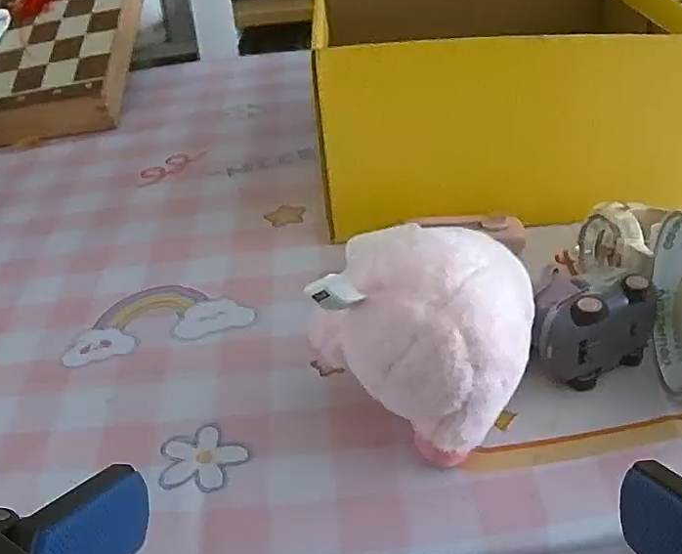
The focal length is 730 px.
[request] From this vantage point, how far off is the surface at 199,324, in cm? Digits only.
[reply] 37.1
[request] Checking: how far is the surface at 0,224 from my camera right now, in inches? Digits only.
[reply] 19.1
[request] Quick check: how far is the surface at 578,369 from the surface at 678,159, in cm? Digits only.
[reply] 17.5
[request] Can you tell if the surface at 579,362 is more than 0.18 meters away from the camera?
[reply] yes
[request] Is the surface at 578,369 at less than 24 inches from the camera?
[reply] yes
